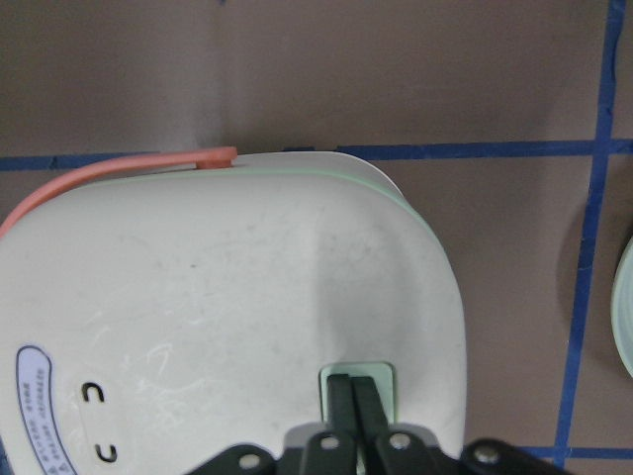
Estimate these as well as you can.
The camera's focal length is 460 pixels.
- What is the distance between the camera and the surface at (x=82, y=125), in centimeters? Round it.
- 32 cm.
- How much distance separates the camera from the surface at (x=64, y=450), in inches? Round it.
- 7 in.
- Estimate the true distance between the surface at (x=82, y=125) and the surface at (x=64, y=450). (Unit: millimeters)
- 234 mm.
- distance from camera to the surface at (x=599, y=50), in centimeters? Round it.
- 29 cm.
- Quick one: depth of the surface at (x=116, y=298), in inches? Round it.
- 6 in.
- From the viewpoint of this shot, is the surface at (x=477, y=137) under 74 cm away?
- Yes.
